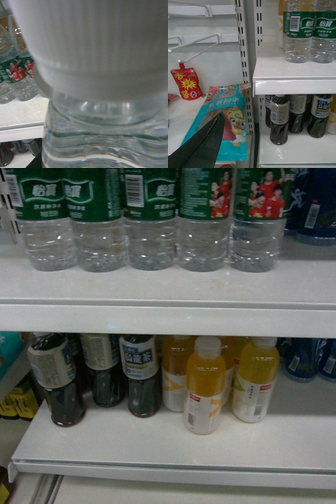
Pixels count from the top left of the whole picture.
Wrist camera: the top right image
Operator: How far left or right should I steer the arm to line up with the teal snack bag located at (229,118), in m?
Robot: left: 0.139 m
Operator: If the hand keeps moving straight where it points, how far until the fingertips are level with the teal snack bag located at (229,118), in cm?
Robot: 27.7 cm
